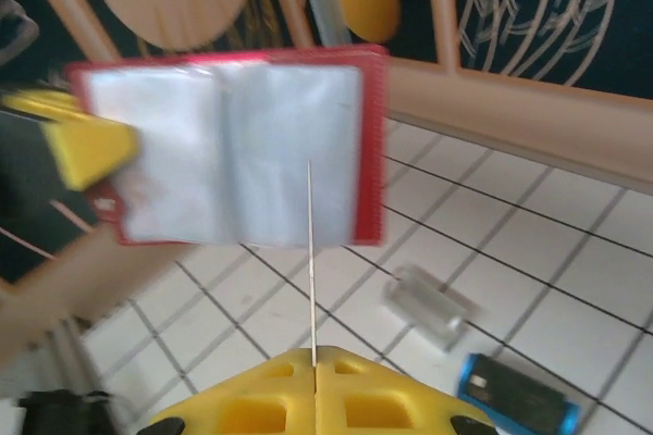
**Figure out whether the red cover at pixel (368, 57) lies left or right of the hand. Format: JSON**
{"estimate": "right"}

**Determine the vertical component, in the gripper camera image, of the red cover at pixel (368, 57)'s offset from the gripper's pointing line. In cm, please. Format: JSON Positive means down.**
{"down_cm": -4.8}

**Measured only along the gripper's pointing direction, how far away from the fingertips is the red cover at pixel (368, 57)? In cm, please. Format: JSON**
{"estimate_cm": 14.3}

